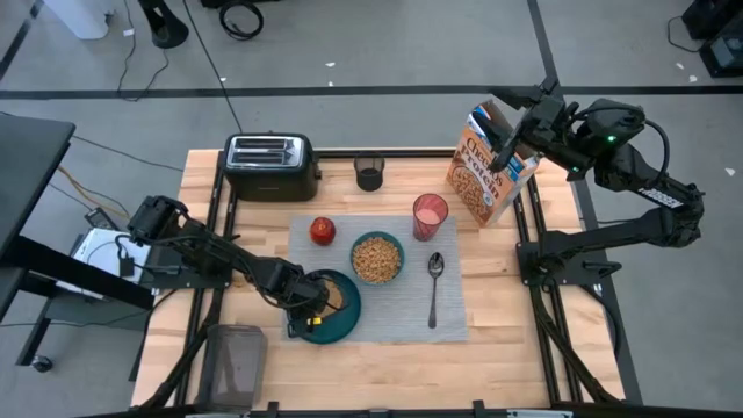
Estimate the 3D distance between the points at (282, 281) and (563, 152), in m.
0.579
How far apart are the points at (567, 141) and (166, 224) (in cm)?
71.2
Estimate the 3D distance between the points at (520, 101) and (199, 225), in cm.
60.7
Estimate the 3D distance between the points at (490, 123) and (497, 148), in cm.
4.2
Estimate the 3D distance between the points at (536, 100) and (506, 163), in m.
0.123
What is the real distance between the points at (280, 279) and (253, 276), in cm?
5.6
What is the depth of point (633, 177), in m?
0.583
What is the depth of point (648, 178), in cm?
60.8
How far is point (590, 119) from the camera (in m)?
0.542
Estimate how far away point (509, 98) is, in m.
0.634
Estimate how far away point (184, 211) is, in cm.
68.1
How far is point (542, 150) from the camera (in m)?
0.606
